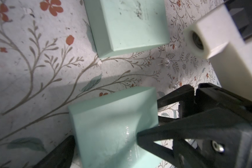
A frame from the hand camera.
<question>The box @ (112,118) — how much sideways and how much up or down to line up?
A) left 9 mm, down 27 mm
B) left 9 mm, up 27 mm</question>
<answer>B</answer>
